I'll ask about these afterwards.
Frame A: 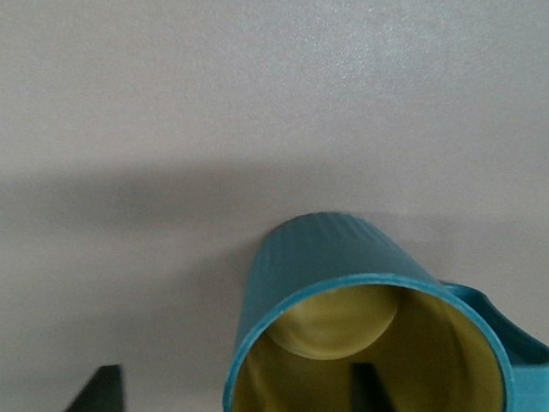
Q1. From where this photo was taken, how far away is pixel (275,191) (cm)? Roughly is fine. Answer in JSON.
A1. {"result_cm": 21}

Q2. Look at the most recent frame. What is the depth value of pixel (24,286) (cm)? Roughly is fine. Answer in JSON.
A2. {"result_cm": 22}

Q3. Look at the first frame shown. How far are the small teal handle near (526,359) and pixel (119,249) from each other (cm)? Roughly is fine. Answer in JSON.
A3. {"result_cm": 17}

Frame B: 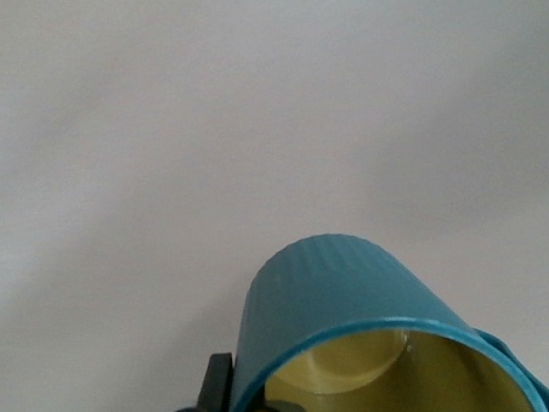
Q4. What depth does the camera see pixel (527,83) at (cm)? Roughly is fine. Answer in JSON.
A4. {"result_cm": 35}

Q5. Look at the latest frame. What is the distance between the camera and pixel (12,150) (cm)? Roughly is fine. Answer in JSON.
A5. {"result_cm": 34}

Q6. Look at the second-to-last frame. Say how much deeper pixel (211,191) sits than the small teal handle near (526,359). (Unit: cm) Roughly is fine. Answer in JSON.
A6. {"result_cm": 6}

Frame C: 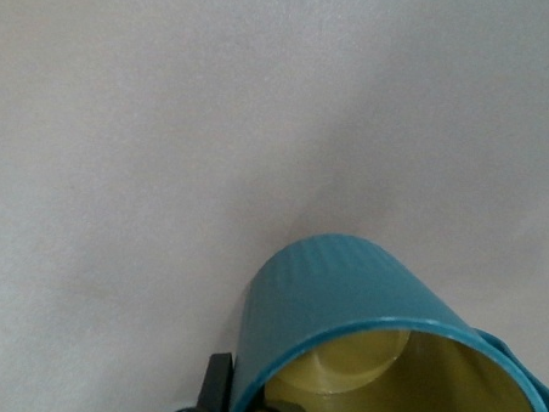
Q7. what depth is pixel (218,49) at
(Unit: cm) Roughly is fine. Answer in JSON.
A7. {"result_cm": 21}

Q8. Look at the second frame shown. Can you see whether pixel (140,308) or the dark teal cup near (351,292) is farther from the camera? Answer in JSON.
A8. {"result": "pixel (140,308)"}

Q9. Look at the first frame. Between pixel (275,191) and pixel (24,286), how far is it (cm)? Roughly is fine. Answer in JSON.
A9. {"result_cm": 13}

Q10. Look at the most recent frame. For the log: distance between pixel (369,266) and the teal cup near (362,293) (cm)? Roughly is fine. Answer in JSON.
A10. {"result_cm": 4}

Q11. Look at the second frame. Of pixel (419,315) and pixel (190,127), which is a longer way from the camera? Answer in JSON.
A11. {"result": "pixel (190,127)"}

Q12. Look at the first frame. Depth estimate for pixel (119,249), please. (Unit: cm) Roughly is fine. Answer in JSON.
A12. {"result_cm": 22}

